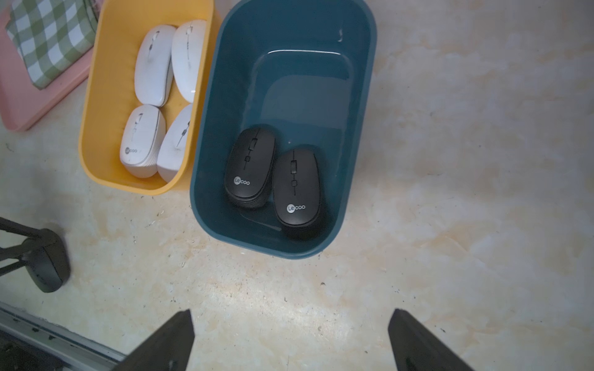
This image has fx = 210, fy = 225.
Tell me the distance between the camera and the blue box at (x=208, y=144). -> 22.8 cm.
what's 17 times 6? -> 17 times 6 is 102.
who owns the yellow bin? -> Can't tell who owns it from a photo.
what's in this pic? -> Top-down view of a yellow bin with white computer mice next to a blue bin with black ones on a pale mottled surface, with part of a pink tray and a checkered cloth in the corner.
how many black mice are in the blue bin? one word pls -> Two
